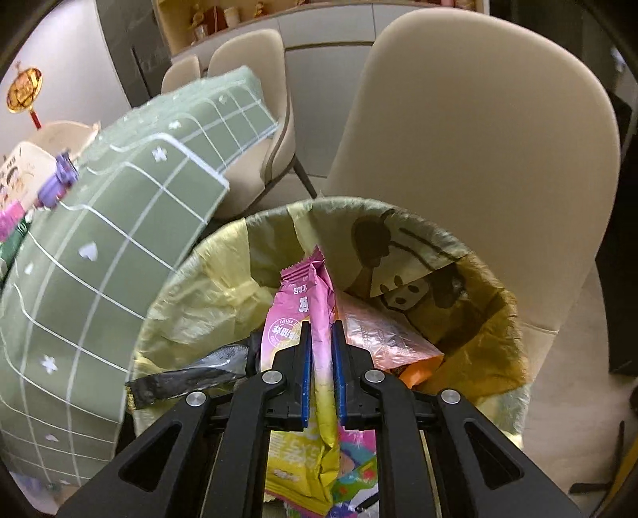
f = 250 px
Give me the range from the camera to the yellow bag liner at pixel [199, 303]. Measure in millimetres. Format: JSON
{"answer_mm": 136}
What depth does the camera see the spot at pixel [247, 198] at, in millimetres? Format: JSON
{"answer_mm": 698}
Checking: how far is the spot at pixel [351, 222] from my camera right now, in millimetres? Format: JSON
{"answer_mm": 157}
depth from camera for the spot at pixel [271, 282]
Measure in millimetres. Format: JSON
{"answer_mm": 172}
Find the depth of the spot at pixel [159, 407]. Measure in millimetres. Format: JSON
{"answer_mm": 103}
